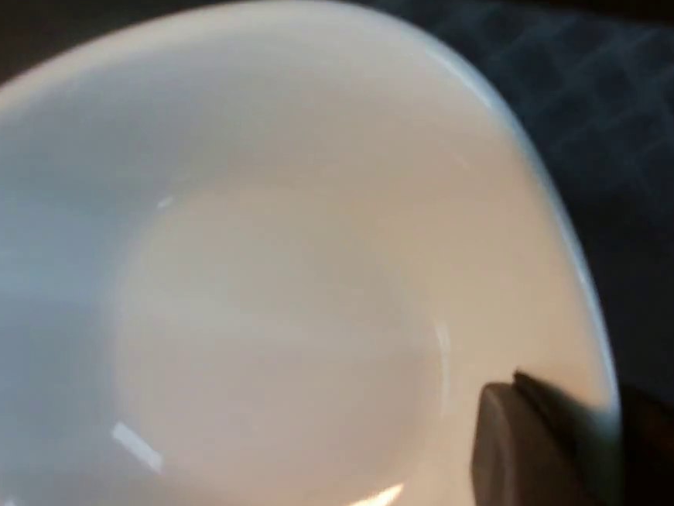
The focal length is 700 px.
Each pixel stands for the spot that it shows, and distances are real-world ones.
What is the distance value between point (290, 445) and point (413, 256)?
0.050 meters

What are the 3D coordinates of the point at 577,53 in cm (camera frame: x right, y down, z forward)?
(4.6, -3.8, 13.7)

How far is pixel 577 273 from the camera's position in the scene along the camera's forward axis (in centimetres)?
14.1

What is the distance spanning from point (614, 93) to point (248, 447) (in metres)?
0.105

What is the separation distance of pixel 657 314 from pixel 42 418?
5.15 inches

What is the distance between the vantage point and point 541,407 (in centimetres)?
10.3

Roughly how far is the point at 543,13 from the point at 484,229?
42mm

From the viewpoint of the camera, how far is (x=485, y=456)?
93 mm

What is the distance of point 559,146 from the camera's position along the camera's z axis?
14.0cm

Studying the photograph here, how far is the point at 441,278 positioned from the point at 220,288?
1.84 inches

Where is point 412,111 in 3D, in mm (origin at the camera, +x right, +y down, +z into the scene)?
(14, -27, 136)

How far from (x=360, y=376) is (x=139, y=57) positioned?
0.078 m

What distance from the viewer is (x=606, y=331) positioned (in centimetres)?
14.7

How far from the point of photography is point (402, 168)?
14.0 centimetres

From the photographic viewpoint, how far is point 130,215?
14.5cm

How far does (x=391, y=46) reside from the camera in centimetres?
13.4

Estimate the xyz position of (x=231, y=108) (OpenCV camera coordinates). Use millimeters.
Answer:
(-20, -28, 134)

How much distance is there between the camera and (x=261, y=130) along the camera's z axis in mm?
137
